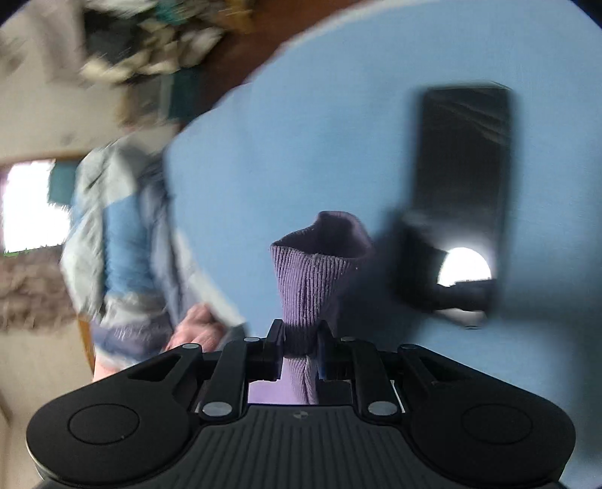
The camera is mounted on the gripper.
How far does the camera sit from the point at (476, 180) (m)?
0.142 m.
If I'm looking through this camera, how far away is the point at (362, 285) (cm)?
22.6 cm.
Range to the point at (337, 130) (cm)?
22.8 cm.
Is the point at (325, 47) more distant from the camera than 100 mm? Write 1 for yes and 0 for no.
1
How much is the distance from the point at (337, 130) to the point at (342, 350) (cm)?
20.2 cm.
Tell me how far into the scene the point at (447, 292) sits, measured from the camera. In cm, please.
16.7 cm.
